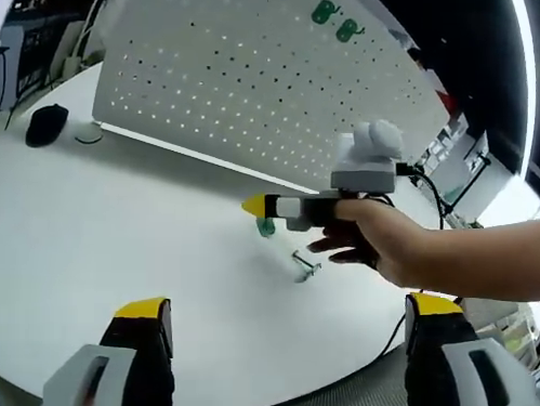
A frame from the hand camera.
estimated depth of the upright white pegboard at (x=231, y=65) ... 11.4 in
distance point (x=137, y=244) to the upright white pegboard at (x=231, y=65) ... 10.6 in
Euclidean distance point (x=464, y=262) to point (x=195, y=130) ... 15.7 in
